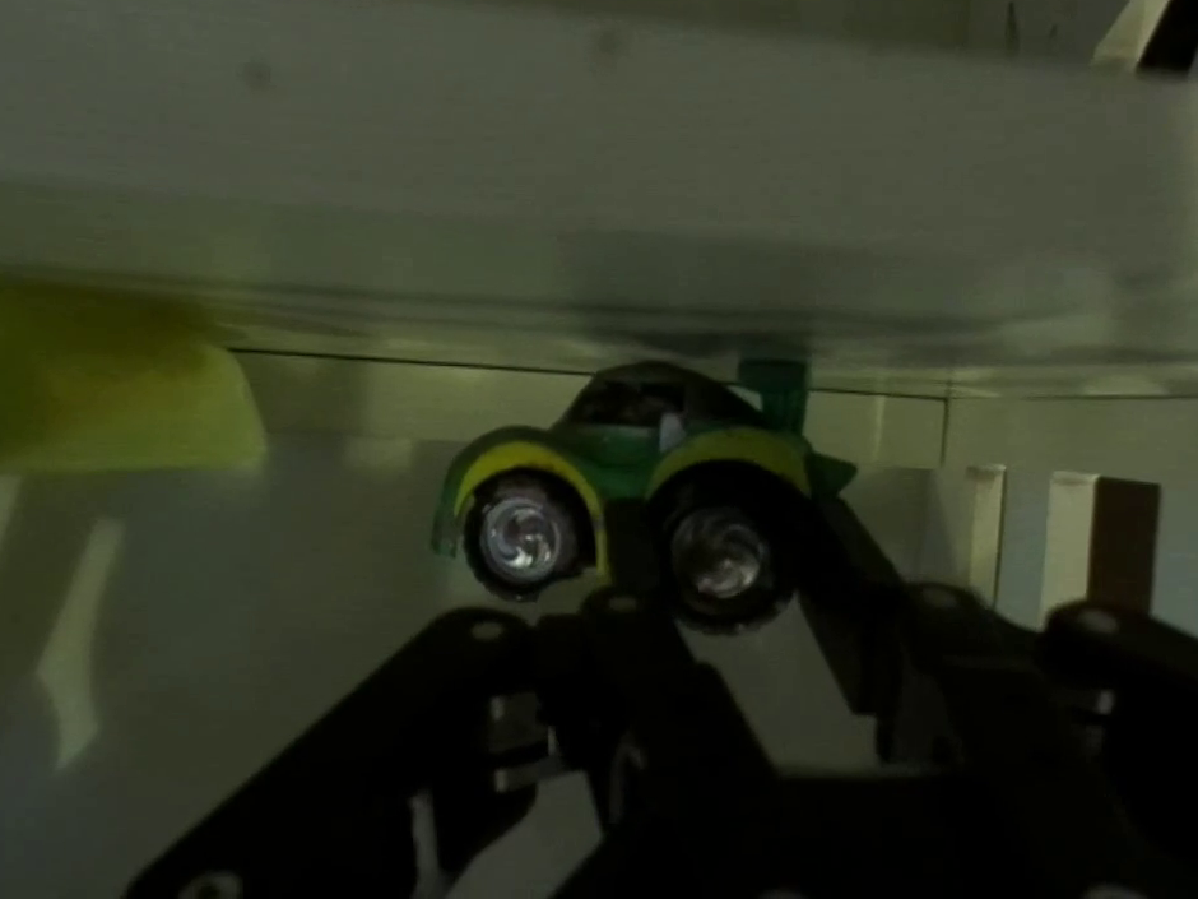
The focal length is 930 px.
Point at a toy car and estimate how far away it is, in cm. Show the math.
Position in the image: (660, 441)
Edge pixels: (461, 453), (810, 505)
Size in the image = √((810 − 461)² + (505 − 453)²) = 353 px
Physical size ≈ 6.4 cm
Distance from the camera = focal length × physical size / size in the image = 930 × 6.4 / 353 = 16.9 cm
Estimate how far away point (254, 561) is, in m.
0.277
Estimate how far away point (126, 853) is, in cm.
27.9
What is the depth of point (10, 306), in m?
0.119
